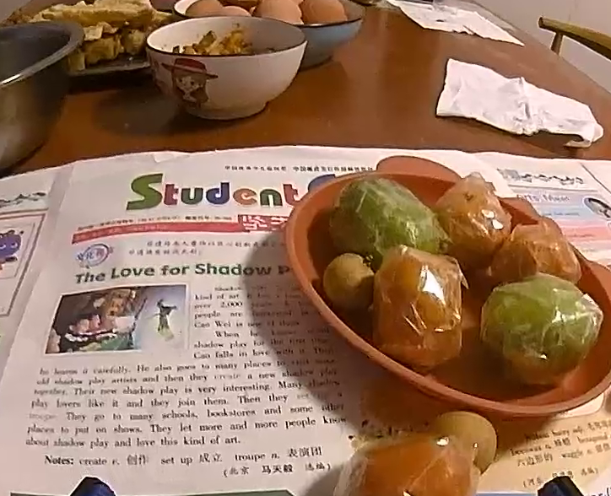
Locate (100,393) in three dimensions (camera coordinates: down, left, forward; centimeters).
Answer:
(5.2, 7.7, 17.7)

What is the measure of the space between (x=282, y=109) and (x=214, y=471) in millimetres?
291

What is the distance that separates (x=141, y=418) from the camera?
17.1 cm

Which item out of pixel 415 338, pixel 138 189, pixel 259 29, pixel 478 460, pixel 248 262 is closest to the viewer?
pixel 478 460

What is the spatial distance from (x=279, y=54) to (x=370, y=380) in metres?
0.226

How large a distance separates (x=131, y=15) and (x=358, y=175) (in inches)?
12.98

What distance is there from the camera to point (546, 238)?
0.696ft

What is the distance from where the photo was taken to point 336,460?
0.166 metres

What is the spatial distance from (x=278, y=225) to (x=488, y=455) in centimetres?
15.4

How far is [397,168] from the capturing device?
0.272 metres

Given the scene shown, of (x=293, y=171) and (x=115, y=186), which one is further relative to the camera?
(x=293, y=171)

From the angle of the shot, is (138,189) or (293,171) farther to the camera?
(293,171)

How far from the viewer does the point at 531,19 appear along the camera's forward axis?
4.274 ft

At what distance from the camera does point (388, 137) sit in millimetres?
364

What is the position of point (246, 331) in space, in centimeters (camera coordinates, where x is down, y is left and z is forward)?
(3.3, 2.4, 20.7)

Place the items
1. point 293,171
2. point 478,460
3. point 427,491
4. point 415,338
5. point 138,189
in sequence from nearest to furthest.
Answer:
point 427,491 < point 478,460 < point 415,338 < point 138,189 < point 293,171

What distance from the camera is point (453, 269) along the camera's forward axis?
0.183m

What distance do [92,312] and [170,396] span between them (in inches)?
2.30

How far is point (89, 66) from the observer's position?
45.6 centimetres

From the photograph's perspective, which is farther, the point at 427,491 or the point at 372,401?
the point at 372,401

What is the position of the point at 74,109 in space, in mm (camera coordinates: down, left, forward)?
(-118, 183, 380)

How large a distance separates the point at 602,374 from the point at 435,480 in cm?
9.8

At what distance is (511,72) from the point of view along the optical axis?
54.9 centimetres
